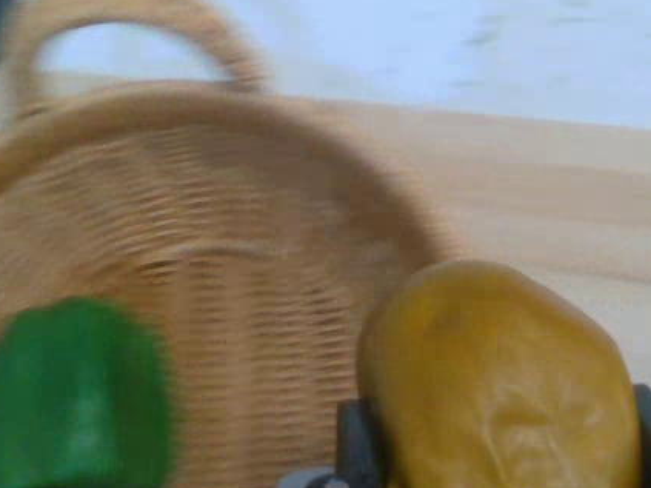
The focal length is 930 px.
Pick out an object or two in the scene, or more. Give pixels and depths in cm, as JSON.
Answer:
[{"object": "mango", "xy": [510, 427], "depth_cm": 15.2}]

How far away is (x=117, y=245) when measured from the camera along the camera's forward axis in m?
0.41

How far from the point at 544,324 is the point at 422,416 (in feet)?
0.09

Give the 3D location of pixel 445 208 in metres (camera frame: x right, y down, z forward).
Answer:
(0.052, -0.015, 0.404)

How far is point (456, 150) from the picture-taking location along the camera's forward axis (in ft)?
1.35

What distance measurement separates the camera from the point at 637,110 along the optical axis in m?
0.40

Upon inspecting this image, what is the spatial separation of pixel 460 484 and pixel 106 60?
0.37m

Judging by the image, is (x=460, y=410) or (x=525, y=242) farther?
(x=525, y=242)

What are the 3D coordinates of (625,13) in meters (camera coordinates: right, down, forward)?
(0.133, -0.102, 0.421)

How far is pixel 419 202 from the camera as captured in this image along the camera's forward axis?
34.8cm

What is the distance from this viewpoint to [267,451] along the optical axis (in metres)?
0.38

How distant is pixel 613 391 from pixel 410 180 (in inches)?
7.87

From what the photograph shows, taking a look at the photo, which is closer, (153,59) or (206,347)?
(206,347)

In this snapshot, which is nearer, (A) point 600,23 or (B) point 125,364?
(B) point 125,364

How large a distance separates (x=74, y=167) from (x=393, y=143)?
0.455ft

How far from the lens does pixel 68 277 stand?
1.325 ft

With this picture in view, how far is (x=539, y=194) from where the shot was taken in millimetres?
398

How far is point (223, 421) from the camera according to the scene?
0.38m
